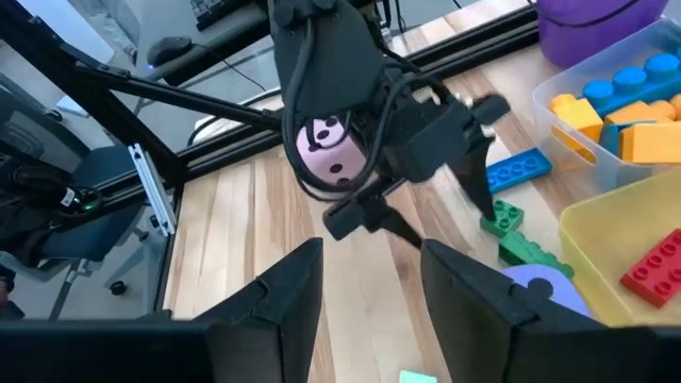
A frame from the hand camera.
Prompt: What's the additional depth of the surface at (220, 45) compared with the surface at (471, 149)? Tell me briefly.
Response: By about 0.522 m.

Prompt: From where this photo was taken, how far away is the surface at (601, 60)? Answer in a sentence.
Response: The depth is 0.374 m.

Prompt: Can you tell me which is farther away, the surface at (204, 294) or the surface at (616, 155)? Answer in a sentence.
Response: I think the surface at (204, 294).

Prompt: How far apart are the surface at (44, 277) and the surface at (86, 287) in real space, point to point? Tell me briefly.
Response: About 0.644 m, straight-line.

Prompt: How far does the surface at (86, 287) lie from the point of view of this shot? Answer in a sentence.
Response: The depth is 1.758 m.

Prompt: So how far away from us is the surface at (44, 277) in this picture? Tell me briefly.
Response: Depth: 1.202 m.

